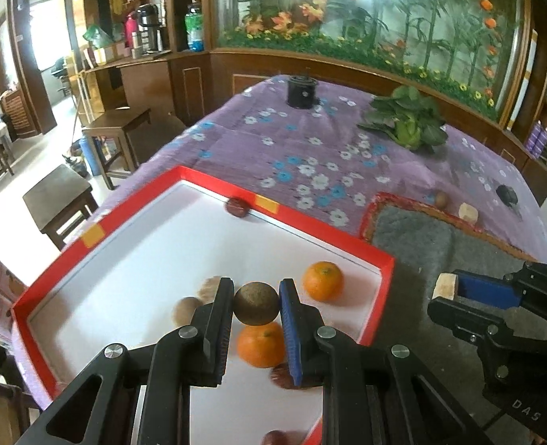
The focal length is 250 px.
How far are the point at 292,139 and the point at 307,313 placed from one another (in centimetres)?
34.7

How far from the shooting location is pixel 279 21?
0.989 m

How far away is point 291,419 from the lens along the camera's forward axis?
0.130 metres

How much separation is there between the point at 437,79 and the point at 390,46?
32.1cm

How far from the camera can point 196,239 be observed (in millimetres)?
236

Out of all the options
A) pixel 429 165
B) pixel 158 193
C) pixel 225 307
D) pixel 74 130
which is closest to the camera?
pixel 225 307

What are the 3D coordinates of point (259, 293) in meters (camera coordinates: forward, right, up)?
(0.111, -0.006, -0.033)

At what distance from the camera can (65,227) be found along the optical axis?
935mm

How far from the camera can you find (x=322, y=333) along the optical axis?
0.080m

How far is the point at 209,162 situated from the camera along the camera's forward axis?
1.099 feet

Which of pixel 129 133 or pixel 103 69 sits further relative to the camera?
pixel 103 69

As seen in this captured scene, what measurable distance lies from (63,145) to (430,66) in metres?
3.243

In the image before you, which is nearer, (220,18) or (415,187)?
(415,187)

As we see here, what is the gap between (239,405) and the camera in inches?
5.30

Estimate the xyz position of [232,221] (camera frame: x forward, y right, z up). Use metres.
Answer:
(0.257, -0.043, 0.002)

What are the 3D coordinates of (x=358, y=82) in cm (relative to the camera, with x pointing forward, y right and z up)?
(109.2, 45.7, 73.2)

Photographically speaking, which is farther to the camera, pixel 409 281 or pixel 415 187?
pixel 415 187

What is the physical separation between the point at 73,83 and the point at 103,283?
7.201 ft

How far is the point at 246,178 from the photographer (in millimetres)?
316

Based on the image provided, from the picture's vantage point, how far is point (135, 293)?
0.613 ft

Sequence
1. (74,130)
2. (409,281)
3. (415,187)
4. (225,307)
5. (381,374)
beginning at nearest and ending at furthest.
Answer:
(381,374), (225,307), (409,281), (415,187), (74,130)

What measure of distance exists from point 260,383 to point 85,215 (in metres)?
1.259

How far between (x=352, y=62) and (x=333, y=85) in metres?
0.687
